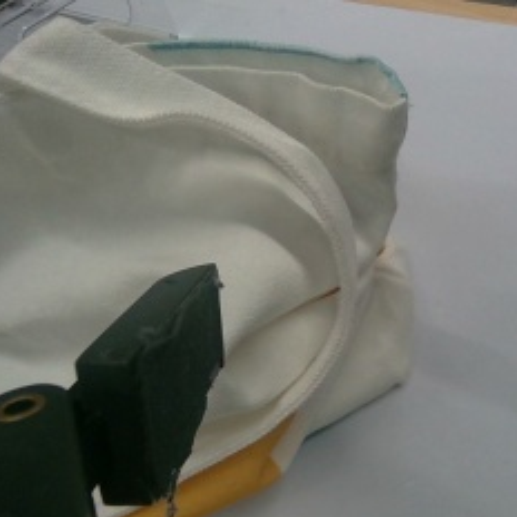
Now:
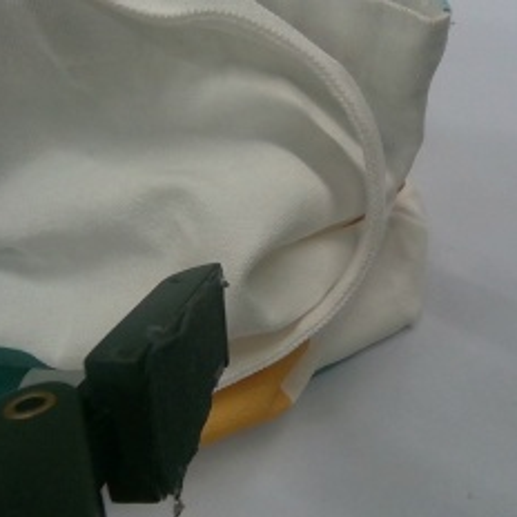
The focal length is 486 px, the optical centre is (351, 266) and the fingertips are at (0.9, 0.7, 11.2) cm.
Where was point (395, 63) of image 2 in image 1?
[360, 143]
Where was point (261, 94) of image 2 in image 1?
[238, 177]
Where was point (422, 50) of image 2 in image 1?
[383, 131]
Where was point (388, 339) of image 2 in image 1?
[378, 399]
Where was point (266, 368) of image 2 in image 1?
[251, 444]
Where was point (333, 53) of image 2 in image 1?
[300, 137]
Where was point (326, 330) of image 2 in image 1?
[313, 397]
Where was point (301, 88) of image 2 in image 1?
[277, 167]
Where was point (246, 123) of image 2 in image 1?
[223, 206]
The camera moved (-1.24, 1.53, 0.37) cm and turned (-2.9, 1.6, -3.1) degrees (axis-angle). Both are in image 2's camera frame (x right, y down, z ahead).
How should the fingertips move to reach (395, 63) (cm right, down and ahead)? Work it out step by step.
Same point in image 1: (360, 143)
Lens distortion: small
Corrected for the turn = (360, 143) rotated by (2.9, -1.6, 3.1) degrees = (354, 117)
Disparity in y = 117 - 63 = 54 px
Pixels from centre = 117 - 266 = -149 px
Depth = (focal length * move down - pixels from centre * move ahead) / disparity = (486 * 1.53 - (-149) * 0.37) / 54 = (743.58 - (-55.13)) / 54 = 798.71 / 54 = 14.8 cm
Right of the camera = (x - centre x) * depth / focal length = (395 - 351) * 14.8 / 486 = 1.3 cm
Down from the camera = (y - centre y) * depth / focal length = (63 - 266) * 14.8 / 486 = -6.2 cm
Offset = (right, down, depth) - fingertips = (1.3, -6.2, 14.8) - (0.9, 0.7, 11.2) = (0.4, -6.9, 3.6) cm
If I closed now, would that point be between the fingertips? no
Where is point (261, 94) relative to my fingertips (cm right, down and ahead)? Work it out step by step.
Same point in image 1: (238, 177)
Lens distortion: small
Corrected for the turn = (238, 177) rotated by (2.9, -1.6, 3.1) degrees = (228, 144)
Disparity in y = 144 - 94 = 50 px
Pixels from centre = 144 - 266 = -122 px
Depth = (focal length * move down - pixels from centre * move ahead) / disparity = (486 * 1.53 - (-122) * 0.37) / 50 = (743.58 - (-45.14)) / 50 = 788.72 / 50 = 15.8 cm
Right of the camera = (x - centre x) * depth / focal length = (261 - 351) * 15.8 / 486 = -2.9 cm
Down from the camera = (y - centre y) * depth / focal length = (94 - 266) * 15.8 / 486 = -5.6 cm
Offset = (right, down, depth) - fingertips = (-2.9, -5.6, 15.8) - (0.9, 0.7, 11.2) = (-3.8, -6.3, 4.6) cm
If I closed now, would that point be between the fingertips? no
